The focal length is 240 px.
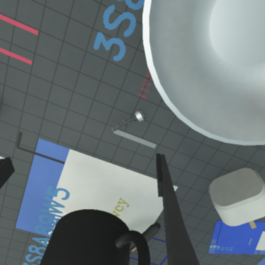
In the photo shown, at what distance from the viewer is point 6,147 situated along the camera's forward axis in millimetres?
212

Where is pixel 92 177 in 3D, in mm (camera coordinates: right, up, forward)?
(-37, -42, 223)

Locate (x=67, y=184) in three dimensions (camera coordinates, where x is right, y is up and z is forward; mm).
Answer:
(-61, -49, 229)

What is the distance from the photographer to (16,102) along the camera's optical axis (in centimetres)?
19.1

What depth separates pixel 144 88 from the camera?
0.588 ft

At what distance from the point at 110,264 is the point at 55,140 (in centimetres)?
11.5

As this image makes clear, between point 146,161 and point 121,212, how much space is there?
0.226 feet

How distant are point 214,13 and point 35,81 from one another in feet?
0.44

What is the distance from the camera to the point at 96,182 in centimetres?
22.6

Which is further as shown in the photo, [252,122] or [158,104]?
[158,104]

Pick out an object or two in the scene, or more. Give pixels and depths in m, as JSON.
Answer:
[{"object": "charger", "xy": [241, 197], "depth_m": 0.183}, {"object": "plug", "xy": [150, 233], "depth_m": 0.243}, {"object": "card", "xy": [250, 239], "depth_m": 0.254}, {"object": "bowl", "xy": [240, 65], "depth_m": 0.163}]

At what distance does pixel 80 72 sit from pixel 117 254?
0.16m

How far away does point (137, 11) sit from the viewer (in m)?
0.15

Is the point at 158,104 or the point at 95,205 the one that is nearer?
the point at 158,104

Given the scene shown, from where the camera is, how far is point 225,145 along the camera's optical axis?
7.83 inches

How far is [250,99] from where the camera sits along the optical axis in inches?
6.53

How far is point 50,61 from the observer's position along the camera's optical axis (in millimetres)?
174
